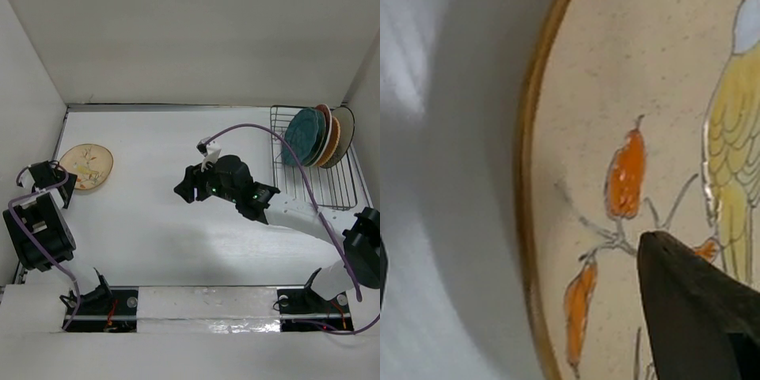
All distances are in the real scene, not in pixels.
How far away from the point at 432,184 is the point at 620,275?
61 mm

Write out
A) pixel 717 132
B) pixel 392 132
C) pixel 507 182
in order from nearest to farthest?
pixel 392 132
pixel 507 182
pixel 717 132

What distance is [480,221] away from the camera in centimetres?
16.3

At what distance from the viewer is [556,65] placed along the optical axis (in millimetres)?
140

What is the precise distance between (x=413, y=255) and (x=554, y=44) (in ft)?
0.204

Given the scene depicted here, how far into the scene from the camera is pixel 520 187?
0.450ft

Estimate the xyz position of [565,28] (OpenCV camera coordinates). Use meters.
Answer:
(-0.001, -0.035, 0.138)

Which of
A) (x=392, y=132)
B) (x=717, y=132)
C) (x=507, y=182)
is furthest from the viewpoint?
(x=717, y=132)

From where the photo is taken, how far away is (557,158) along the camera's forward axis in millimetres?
151

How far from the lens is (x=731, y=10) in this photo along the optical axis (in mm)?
176

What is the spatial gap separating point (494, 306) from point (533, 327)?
2.6 centimetres

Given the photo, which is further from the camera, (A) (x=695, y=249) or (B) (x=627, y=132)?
(A) (x=695, y=249)

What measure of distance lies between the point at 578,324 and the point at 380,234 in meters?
0.058

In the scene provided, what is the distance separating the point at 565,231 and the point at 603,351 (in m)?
0.042

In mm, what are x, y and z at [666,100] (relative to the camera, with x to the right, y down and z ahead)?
(26, -24, 173)

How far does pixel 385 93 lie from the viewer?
0.140m

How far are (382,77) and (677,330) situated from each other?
0.082 meters

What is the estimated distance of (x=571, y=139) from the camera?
15.2 centimetres

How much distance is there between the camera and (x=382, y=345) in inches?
6.21

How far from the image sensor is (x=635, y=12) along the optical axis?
0.506ft

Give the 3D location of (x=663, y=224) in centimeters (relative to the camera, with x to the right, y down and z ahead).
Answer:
(2.7, 1.0, 18.7)

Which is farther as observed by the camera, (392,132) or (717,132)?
(717,132)
